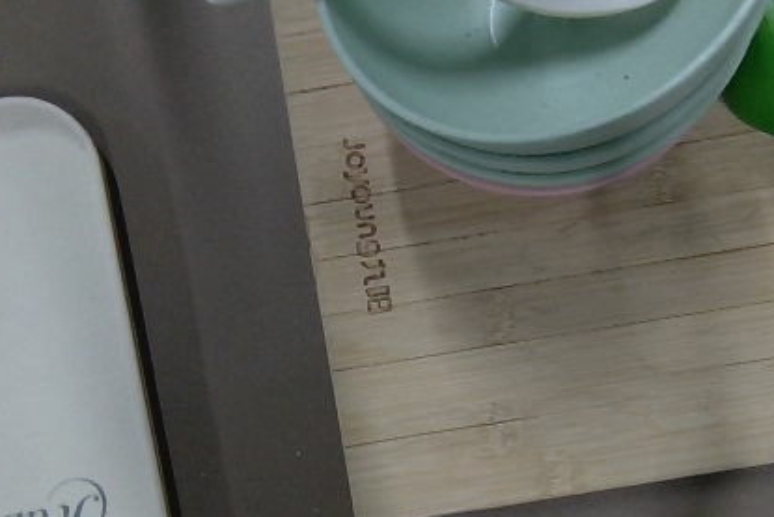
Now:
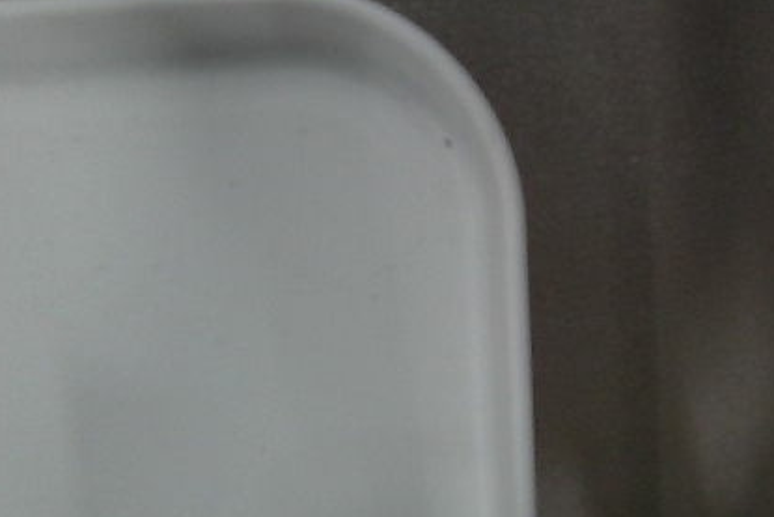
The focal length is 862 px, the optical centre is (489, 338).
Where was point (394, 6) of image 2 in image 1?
[61, 103]
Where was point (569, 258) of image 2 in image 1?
[136, 184]
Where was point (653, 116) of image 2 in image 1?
[158, 127]
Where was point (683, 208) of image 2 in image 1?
[175, 159]
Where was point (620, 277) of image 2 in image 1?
[156, 188]
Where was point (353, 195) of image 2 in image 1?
[53, 171]
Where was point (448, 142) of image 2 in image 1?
[85, 147]
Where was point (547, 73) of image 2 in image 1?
[118, 118]
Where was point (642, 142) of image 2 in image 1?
[156, 137]
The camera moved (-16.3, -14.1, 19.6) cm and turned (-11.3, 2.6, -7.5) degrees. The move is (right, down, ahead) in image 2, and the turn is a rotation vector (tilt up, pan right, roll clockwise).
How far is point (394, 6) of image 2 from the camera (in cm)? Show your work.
Match in image 1: (61, 103)
Lens distortion: small
With the camera's turn undone = (61, 103) rotated by (11.3, -2.6, 7.5) degrees = (21, -166)
Disparity in x = 21 - 394 = -373 px
Pixels from centre = 21 - 489 = -468 px
Depth = (focal length * move right - pixels from centre * move ahead) / disparity = (862 * (-16.3) - (-468) * 19.6) / (-373) = (-14050.6 - (-9172.8)) / (-373) = -4877.8 / (-373) = 13.1 cm
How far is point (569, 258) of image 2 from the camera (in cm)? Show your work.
Match in image 1: (136, 184)
Lens distortion: small
With the camera's turn undone = (136, 184) rotated by (11.3, -2.6, 7.5) degrees = (102, -58)
Disparity in x = 102 - 569 = -467 px
Pixels from centre = 102 - 489 = -387 px
Depth = (focal length * move right - pixels from centre * move ahead) / disparity = (862 * (-16.3) - (-387) * 19.6) / (-467) = (-14050.6 - (-7585.2)) / (-467) = -6465.4 / (-467) = 13.8 cm
